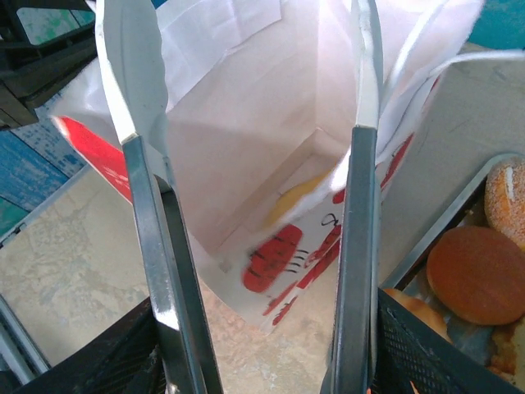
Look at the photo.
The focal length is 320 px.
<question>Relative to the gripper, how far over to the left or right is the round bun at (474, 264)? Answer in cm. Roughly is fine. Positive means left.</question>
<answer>-19</answer>
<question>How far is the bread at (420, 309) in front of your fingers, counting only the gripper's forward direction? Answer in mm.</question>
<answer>149</answer>
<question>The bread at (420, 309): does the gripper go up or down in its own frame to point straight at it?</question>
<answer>down</answer>
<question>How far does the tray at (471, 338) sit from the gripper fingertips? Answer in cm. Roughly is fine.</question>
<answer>31</answer>
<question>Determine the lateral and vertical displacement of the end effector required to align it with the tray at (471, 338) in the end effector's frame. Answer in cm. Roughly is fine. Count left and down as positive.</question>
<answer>-20, 19</answer>
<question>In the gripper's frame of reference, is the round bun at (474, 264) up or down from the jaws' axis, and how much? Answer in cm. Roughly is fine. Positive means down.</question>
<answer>12</answer>
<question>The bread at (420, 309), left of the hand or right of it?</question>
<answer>right</answer>
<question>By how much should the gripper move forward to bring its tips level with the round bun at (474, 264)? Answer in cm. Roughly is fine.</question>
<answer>17</answer>
